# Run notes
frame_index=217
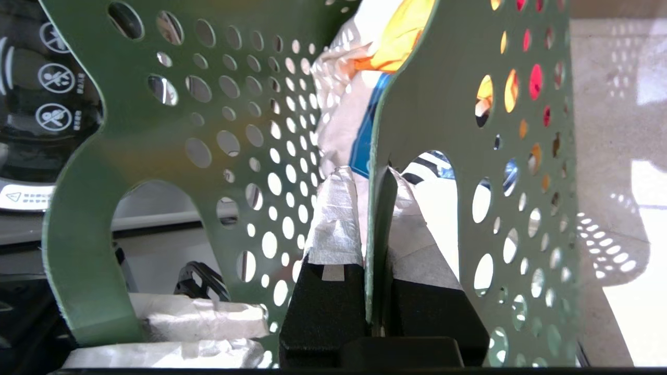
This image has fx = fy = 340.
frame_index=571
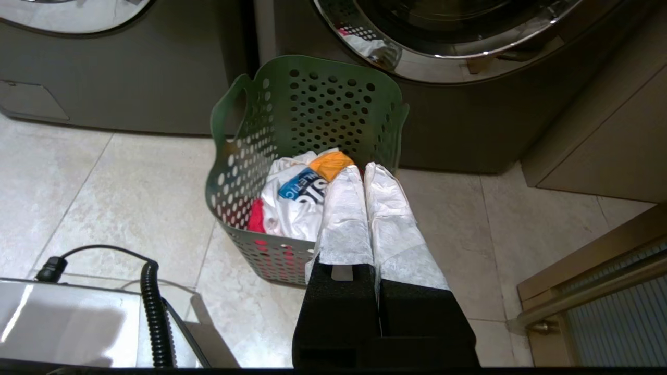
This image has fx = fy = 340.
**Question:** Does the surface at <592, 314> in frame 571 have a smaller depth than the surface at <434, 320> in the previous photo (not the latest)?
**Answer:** No

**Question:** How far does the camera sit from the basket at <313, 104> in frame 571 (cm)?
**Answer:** Approximately 75.1 cm

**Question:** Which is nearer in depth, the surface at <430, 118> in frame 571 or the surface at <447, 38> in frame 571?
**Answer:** The surface at <447, 38> in frame 571

